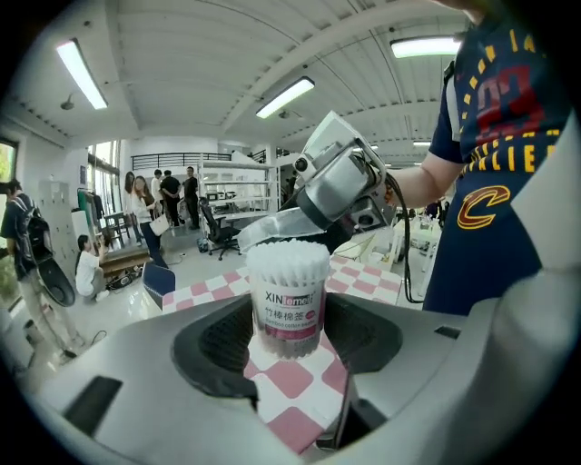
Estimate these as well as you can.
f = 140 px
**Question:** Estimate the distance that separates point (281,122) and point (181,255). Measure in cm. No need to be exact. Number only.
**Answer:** 389

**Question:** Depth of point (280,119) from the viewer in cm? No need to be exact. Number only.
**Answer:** 278

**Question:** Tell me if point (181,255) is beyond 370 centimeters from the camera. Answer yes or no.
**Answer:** no

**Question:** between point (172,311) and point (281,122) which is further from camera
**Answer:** point (281,122)

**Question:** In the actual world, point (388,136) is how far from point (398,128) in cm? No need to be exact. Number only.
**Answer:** 61

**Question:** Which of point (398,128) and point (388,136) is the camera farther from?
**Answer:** point (388,136)

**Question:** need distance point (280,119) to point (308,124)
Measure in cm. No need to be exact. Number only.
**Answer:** 77

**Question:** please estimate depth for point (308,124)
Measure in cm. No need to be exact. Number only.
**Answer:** 308

